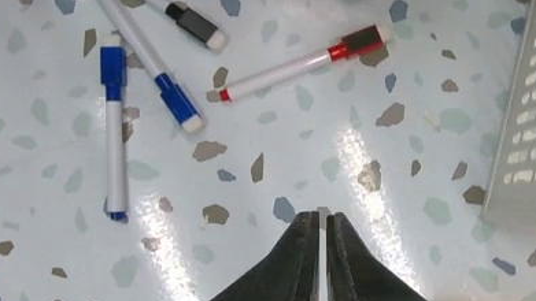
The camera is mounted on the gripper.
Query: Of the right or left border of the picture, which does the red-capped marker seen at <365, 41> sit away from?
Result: left
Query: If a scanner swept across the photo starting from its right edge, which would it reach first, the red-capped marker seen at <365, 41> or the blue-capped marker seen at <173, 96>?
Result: the red-capped marker
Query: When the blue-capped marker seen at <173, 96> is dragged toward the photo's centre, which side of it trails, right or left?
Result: left
